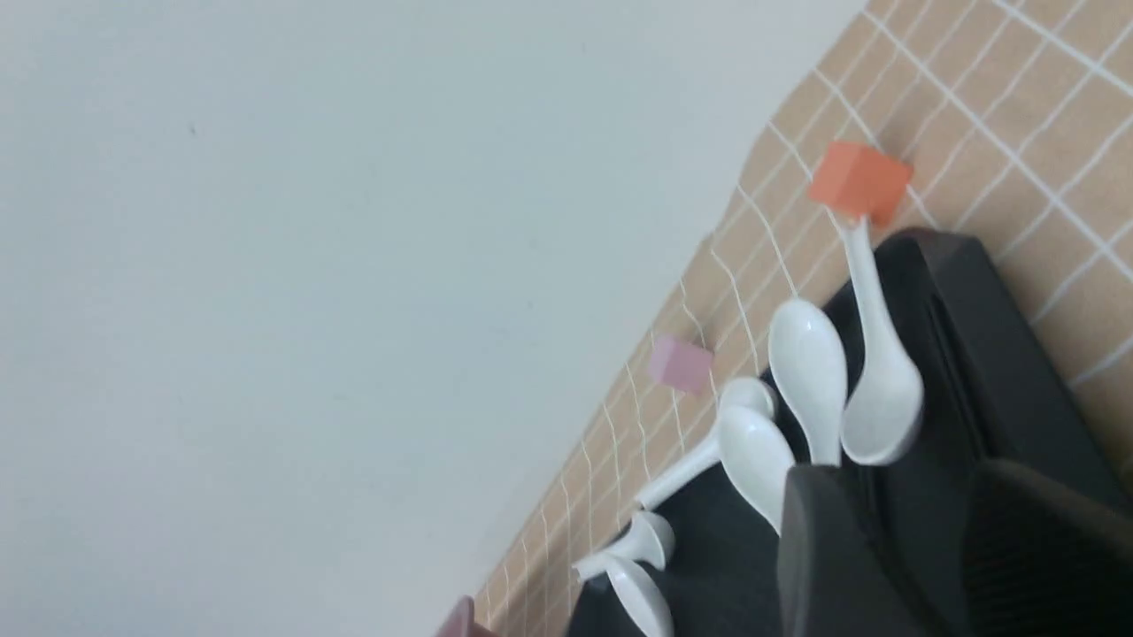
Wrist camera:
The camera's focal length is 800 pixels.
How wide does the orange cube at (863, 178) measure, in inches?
1.8in.

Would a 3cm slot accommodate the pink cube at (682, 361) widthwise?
No.

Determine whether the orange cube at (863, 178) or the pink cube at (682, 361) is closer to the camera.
The orange cube.

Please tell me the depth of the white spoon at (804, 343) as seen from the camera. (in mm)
427mm.

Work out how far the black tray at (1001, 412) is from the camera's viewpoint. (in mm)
284mm.

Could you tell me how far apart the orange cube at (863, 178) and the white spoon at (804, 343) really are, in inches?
3.6in.

